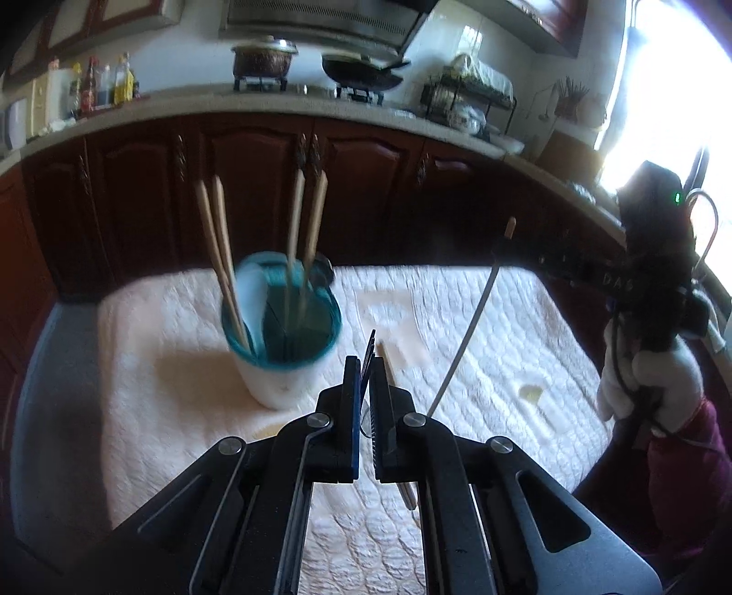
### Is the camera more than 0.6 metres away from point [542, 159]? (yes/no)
Yes.

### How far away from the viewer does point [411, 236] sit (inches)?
45.9 inches.

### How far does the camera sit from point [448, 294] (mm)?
498 millimetres.

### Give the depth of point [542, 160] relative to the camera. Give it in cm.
125.1 centimetres.

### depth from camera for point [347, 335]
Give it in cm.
41.3 centimetres.

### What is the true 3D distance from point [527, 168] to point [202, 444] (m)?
1.235 metres.

